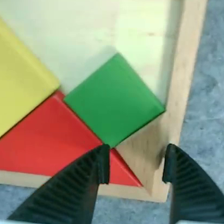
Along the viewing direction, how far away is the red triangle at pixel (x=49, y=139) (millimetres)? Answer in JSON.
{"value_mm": 126}

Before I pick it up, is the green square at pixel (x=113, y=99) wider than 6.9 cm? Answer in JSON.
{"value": false}

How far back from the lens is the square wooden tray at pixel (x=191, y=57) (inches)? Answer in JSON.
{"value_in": 4.3}

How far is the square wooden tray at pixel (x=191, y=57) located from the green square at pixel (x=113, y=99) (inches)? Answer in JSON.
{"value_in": 1.6}

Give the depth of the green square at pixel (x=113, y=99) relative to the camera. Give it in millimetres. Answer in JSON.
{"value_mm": 115}

